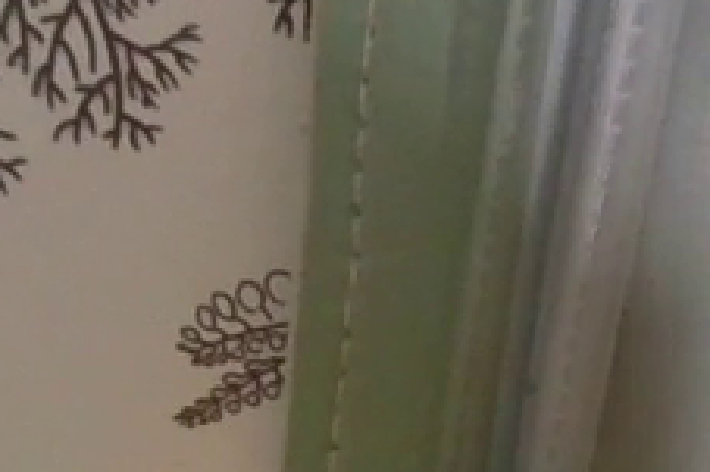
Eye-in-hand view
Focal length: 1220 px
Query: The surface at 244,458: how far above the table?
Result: 0.000 meters
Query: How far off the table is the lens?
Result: 0.084 meters
